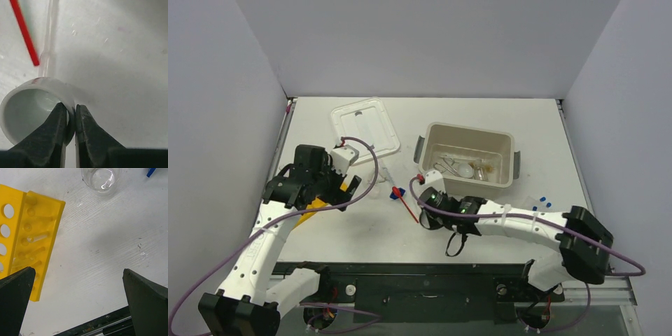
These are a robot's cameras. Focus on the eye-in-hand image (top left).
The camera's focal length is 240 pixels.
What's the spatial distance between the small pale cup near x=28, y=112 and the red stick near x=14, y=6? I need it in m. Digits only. 0.089
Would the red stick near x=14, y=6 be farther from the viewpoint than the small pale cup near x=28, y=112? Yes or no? yes
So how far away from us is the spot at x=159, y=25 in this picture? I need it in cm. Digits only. 21.4
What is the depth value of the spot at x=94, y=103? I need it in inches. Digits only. 8.9
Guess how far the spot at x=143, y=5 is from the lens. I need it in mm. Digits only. 211
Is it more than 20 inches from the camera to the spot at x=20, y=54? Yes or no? no
